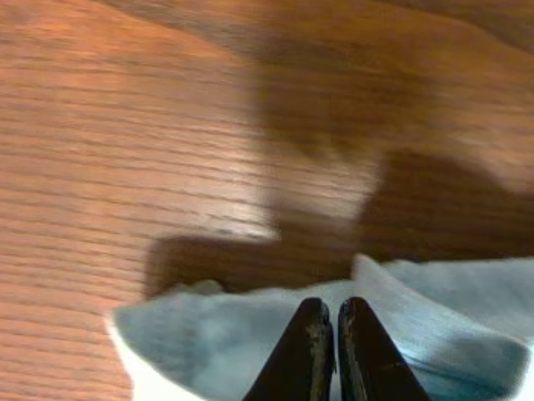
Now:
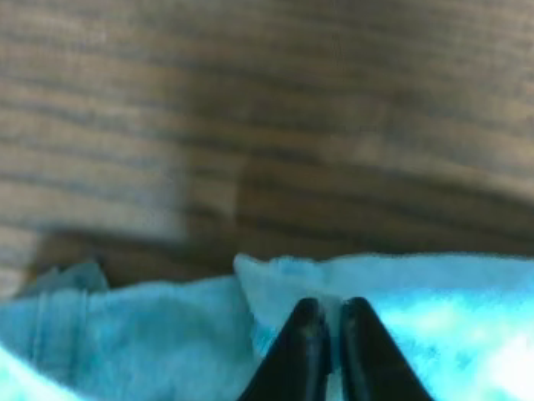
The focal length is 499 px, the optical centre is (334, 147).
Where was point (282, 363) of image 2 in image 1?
on the gripper
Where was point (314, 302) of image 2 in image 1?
on the gripper
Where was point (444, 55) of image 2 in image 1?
out of view
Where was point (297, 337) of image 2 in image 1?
on the gripper
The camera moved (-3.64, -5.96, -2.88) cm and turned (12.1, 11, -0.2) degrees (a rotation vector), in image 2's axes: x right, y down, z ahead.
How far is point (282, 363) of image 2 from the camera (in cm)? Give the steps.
Match in image 1: it moves with the camera, so can't triangulate
Estimated depth ≈ 6.7 cm
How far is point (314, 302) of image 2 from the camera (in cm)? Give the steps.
Match in image 1: it moves with the camera, so can't triangulate
Estimated depth ≈ 9.1 cm
